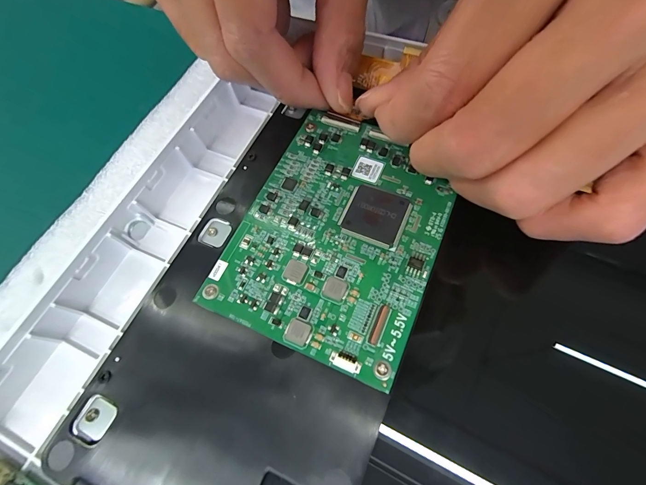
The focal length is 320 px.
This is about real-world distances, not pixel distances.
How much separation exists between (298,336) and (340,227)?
0.041 meters

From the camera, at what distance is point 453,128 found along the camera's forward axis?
8.5cm

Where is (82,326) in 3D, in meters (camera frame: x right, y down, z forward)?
(-0.088, 0.031, 0.119)

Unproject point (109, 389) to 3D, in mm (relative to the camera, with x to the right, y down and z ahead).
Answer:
(-68, 47, 102)

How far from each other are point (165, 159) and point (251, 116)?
4.8 cm

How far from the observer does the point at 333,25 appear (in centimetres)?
12.1

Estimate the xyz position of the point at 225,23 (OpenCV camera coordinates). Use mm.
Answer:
(-31, -71, 106)

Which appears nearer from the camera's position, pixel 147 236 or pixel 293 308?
pixel 293 308

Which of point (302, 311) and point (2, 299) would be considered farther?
point (2, 299)

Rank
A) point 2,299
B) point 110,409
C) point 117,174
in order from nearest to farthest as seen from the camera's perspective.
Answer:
point 110,409 < point 2,299 < point 117,174

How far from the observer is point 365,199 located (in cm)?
11.8

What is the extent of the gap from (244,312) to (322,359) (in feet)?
0.098

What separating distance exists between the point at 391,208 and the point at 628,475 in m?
1.584

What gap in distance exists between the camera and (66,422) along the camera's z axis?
3.90 inches

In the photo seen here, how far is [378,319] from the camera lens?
100 mm

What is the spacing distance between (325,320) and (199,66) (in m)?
0.162

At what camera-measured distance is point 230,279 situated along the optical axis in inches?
4.35

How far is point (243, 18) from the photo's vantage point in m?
0.103

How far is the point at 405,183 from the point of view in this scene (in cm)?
12.1

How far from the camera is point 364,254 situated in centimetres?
11.0

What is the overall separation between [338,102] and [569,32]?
7.7cm

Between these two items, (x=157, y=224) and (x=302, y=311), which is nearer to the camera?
(x=302, y=311)

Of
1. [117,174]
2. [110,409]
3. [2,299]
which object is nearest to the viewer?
[110,409]
